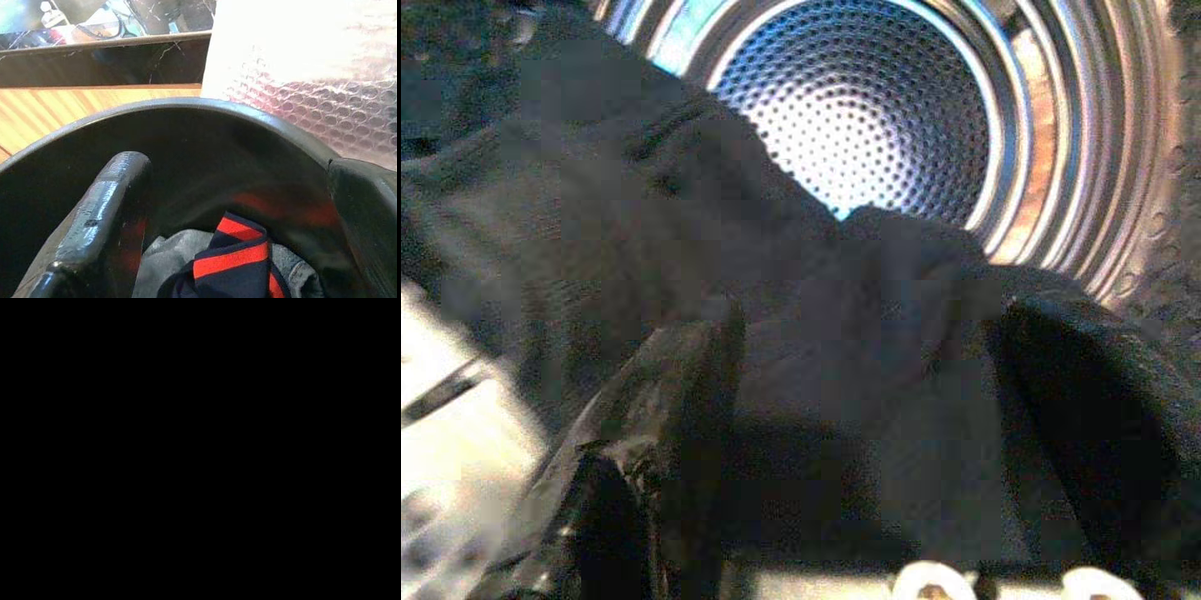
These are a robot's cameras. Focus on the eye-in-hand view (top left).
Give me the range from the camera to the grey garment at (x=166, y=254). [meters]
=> 0.276 metres
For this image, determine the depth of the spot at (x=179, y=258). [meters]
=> 0.269 metres
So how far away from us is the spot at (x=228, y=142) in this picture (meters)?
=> 0.184 metres
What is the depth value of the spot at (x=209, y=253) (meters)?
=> 0.219 metres
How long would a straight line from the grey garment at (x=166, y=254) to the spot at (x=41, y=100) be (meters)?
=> 0.655 metres
